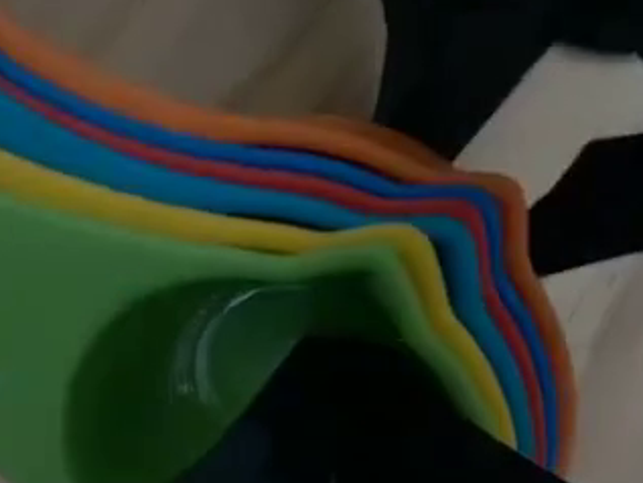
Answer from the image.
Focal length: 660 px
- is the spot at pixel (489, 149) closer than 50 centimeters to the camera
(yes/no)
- yes
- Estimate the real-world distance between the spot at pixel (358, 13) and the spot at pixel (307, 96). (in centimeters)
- Around 2.8 centimeters.
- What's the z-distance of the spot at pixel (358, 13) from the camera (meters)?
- It's 0.177 meters away.
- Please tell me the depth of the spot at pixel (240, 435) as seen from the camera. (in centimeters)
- Maybe 6.9 centimeters.
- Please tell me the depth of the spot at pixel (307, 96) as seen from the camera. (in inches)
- It's about 6.7 inches away.
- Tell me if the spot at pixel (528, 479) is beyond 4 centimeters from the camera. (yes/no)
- yes
